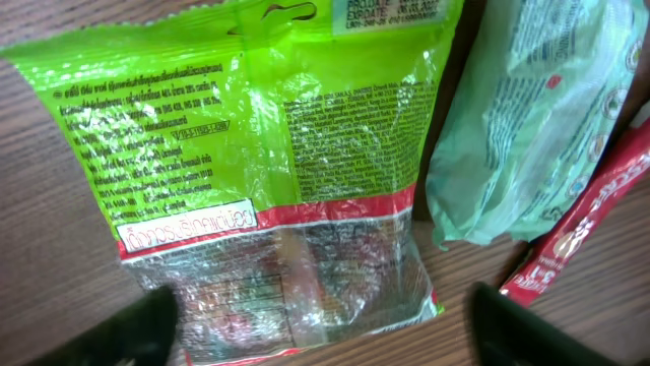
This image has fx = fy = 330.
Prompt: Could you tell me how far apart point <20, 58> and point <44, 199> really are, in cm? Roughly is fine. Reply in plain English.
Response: Taking depth into account, point <20, 58> and point <44, 199> are 6 cm apart.

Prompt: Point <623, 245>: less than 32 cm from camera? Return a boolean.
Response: True

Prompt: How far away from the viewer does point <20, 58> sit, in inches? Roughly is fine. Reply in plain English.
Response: Looking through the camera, point <20, 58> is about 4 in away.

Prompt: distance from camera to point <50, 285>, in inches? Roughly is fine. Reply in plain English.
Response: The camera sees point <50, 285> at a depth of 6 in.

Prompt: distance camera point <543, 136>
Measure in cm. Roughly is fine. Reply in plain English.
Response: From where the picture was taken, point <543, 136> is about 13 cm away.

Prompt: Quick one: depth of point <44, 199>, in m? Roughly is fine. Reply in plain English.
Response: Relative to the camera, point <44, 199> sits at a depth of 0.13 m.

